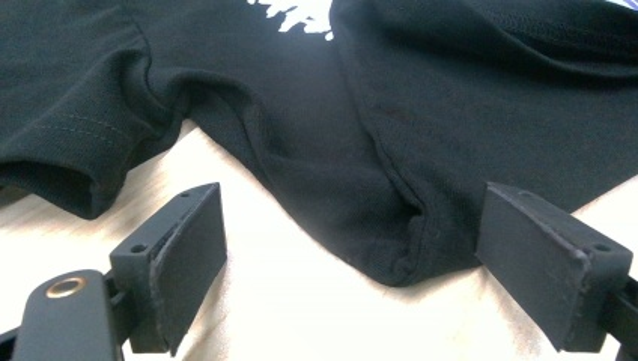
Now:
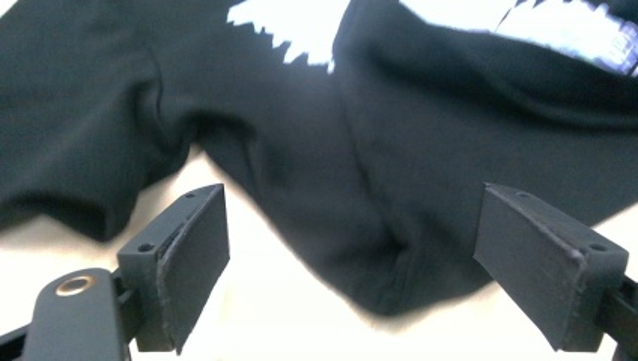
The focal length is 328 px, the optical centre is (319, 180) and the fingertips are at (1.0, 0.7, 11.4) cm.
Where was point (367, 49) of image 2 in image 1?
[368, 11]
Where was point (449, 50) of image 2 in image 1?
[455, 5]
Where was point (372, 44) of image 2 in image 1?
[373, 6]
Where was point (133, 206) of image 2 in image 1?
[121, 185]
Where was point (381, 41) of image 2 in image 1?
[382, 2]
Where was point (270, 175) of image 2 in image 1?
[268, 143]
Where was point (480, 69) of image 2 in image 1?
[490, 24]
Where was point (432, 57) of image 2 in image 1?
[438, 14]
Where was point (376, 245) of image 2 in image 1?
[386, 210]
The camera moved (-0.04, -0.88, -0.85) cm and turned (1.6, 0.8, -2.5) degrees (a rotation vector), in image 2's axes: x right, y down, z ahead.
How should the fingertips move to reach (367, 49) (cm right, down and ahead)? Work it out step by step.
Same point in image 1: (368, 11)
Lens distortion: small
With the camera's turn undone = (368, 11) rotated by (-1.6, -0.8, 2.5) degrees = (370, 25)
Shift in y = 25 − 49 = -24 px
Pixels from centre = 25 − 180 = -155 px
Depth = (focal length × move down − pixels from centre × move ahead) ÷ shift = (328 × (-0.88) − (-155) × (-0.85)) ÷ (-24) = (-288.64 − 131.75) ÷ (-24) = -420.39 ÷ (-24) = 17.5 cm
Right of the camera = (x − centre x) × depth ÷ focal length = (367 − 319) × 17.5 ÷ 328 = 2.6 cm
Down from the camera = (y − centre y) × depth ÷ focal length = (49 − 180) × 17.5 ÷ 328 = -7.0 cm
From the fingertips = (right, down, depth) − fingertips = (2.6, -7.0, 17.5) − (1.0, 0.7, 11.4) = (1.6, -7.7, 6.1) cm
Between the fingers? no
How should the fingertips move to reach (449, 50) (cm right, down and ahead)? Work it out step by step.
Same point in image 1: (455, 5)
Lens distortion: small
With the camera's turn undone = (455, 5) rotated by (-1.6, -0.8, 2.5) degrees = (455, 23)
Shift in y = 23 − 50 = -27 px
Pixels from centre = 23 − 180 = -157 px
Depth = (focal length × move down − pixels from centre × move ahead) ÷ shift = (328 × (-0.88) − (-157) × (-0.85)) ÷ (-27) = (-288.64 − 133.45) ÷ (-27) = -422.09 ÷ (-27) = 15.6 cm
Right of the camera = (x − centre x) × depth ÷ focal length = (449 − 319) × 15.6 ÷ 328 = 6.2 cm
Down from the camera = (y − centre y) × depth ÷ focal length = (50 − 180) × 15.6 ÷ 328 = -6.2 cm
From the fingertips = (right, down, depth) − fingertips = (6.2, -6.2, 15.6) − (1.0, 0.7, 11.4) = (5.2, -6.9, 4.2) cm
Between the fingers? no
